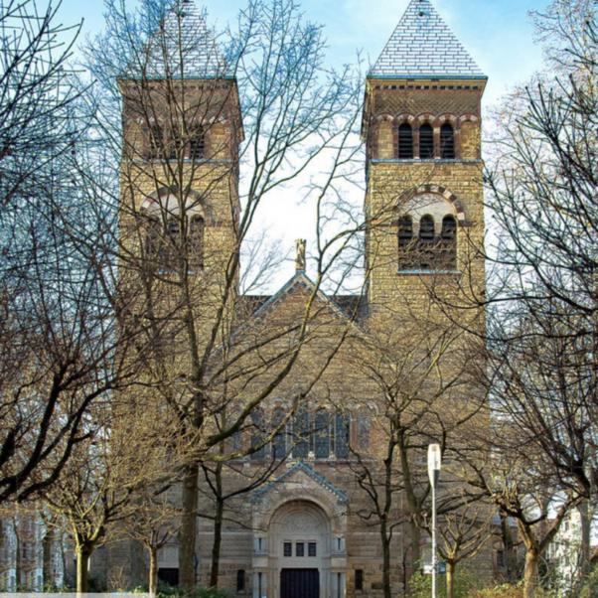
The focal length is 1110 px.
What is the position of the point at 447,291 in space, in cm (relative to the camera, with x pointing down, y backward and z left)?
(-19, -2827, -379)

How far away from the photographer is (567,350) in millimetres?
13461

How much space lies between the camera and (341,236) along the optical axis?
19188mm

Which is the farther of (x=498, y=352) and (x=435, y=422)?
(x=435, y=422)

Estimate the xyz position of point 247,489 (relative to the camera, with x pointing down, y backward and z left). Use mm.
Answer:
(4221, -24609, 1135)

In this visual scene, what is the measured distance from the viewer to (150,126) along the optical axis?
19.1 meters

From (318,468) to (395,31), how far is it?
18.7 metres

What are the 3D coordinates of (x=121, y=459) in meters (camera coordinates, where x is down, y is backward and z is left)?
(2.40, -16.59, 2.65)

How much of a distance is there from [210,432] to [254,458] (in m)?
11.8

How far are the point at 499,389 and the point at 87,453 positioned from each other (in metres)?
6.65

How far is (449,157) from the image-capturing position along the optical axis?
43.4m

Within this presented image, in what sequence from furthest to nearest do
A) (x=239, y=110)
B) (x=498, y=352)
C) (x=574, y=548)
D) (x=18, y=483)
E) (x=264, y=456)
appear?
(x=264, y=456) > (x=574, y=548) > (x=239, y=110) > (x=498, y=352) > (x=18, y=483)

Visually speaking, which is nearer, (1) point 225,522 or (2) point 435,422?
(2) point 435,422

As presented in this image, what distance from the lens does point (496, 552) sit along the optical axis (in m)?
41.6

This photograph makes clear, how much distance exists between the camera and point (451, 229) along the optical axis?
137 ft

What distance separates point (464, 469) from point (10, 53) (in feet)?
59.7

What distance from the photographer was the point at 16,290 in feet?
30.3

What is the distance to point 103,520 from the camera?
55.7ft

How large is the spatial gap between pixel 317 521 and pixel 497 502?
19.6 m

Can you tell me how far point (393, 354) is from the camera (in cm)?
2727

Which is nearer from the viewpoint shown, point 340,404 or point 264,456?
point 340,404

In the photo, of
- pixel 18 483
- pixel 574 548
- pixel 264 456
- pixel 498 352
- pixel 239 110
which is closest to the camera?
pixel 18 483

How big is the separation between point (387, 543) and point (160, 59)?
607 inches
